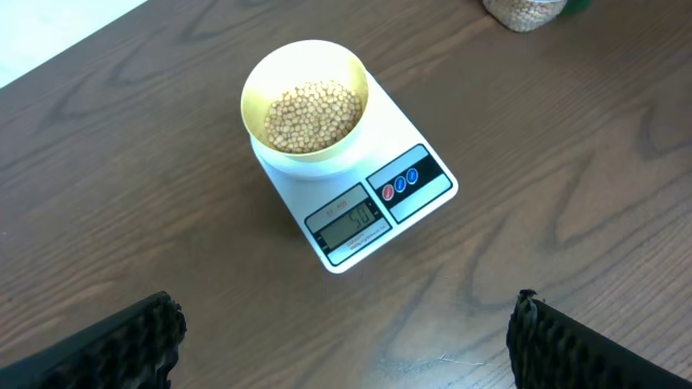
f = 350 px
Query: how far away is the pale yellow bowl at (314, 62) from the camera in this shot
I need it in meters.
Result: 0.343
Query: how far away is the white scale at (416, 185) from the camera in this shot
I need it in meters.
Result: 0.342
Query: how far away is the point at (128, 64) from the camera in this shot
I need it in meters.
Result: 0.461
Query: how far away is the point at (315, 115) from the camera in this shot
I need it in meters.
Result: 0.342
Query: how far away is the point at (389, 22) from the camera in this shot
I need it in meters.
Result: 0.432
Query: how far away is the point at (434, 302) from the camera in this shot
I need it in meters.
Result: 0.322
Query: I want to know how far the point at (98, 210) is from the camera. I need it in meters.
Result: 0.394
